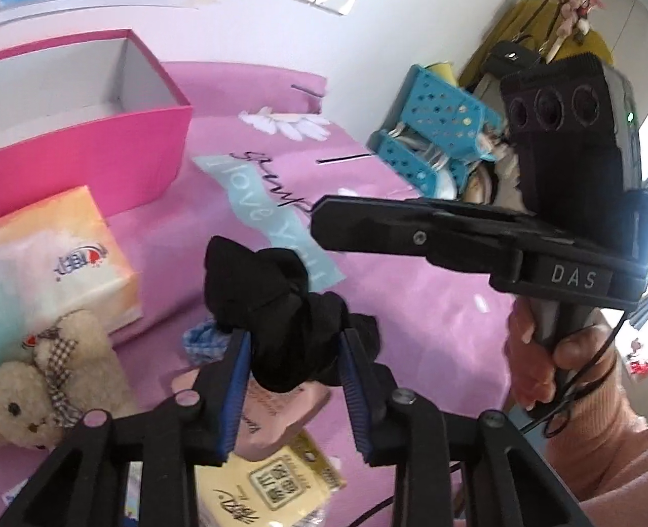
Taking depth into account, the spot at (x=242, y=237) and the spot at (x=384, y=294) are fourteen centimetres apart.
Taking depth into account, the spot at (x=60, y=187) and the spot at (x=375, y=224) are nineteen centimetres apart.
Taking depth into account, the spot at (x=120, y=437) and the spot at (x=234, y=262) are nine centimetres apart.
